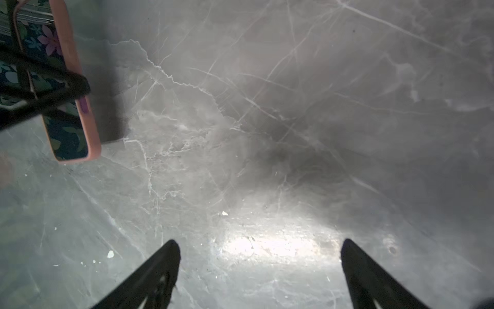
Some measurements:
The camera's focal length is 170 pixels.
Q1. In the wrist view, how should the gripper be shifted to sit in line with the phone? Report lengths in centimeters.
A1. 19.0 cm left, 3.2 cm up.

